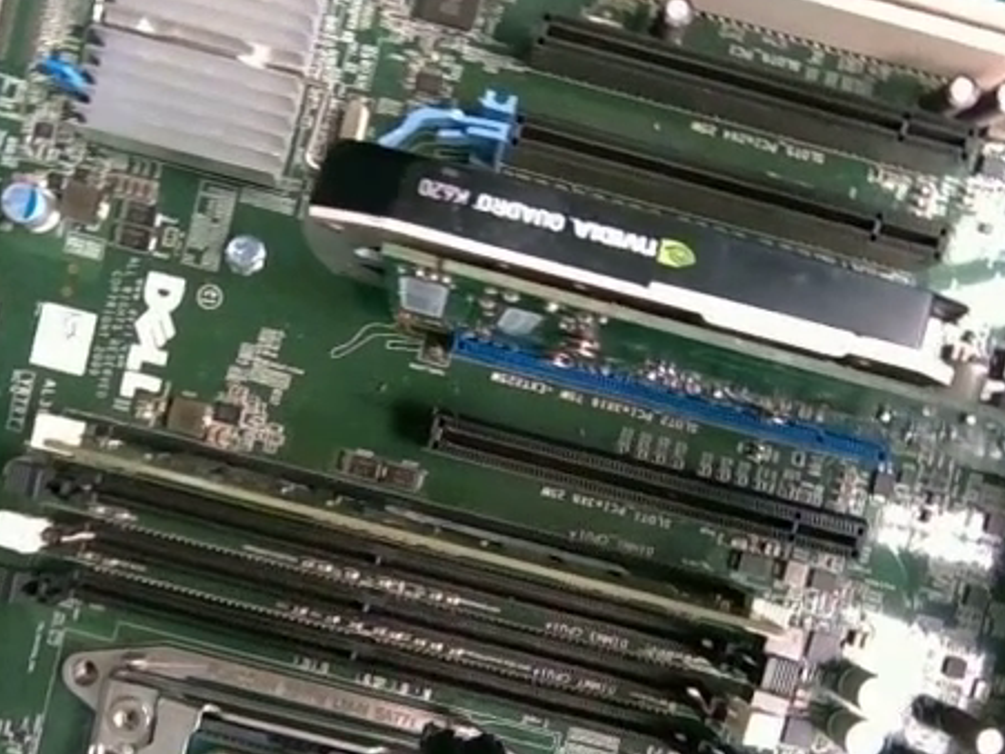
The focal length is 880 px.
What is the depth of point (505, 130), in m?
0.170
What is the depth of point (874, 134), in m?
0.175
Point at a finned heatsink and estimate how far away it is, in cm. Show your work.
Position in the image: (205, 34)
Edge pixels: (99, 20), (304, 71)
Size in the image = √((304 - 99)² + (71 - 20)²) = 211 px
Actual size ≈ 4.3 cm
Distance = focal length × actual size / size in the image = 880 × 4.3 / 211 = 17.9 cm
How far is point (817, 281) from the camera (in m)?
0.116
